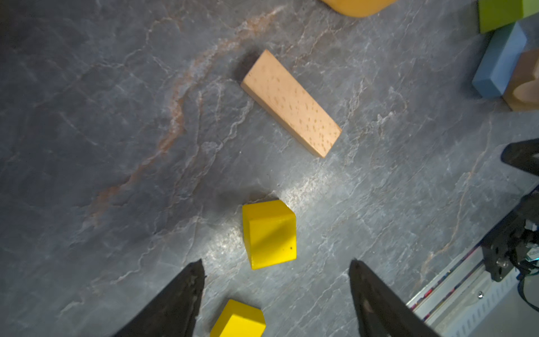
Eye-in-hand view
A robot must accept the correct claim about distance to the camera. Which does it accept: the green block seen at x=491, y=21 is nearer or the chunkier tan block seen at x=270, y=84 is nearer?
the chunkier tan block is nearer
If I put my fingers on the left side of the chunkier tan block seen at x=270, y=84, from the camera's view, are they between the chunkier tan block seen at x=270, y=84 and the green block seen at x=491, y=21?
no
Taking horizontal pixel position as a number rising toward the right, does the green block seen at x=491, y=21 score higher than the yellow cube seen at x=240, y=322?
yes
